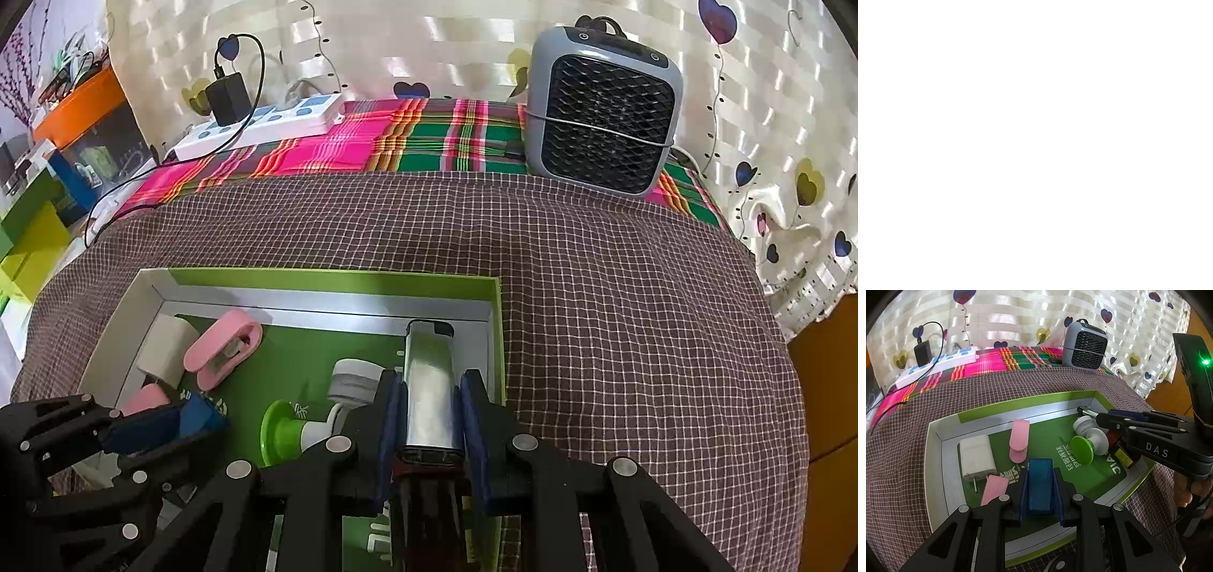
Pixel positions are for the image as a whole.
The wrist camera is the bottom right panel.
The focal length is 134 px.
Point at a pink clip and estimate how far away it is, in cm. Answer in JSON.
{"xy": [1019, 440], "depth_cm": 12.6}
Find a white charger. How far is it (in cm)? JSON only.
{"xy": [977, 457], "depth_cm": 11.3}
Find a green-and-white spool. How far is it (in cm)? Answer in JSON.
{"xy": [1083, 449], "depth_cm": 13.1}
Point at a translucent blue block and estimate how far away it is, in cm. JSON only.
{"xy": [1040, 492], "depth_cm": 10.4}
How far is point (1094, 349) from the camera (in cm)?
25.4
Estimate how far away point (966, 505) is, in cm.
6.5
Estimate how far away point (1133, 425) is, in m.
0.102
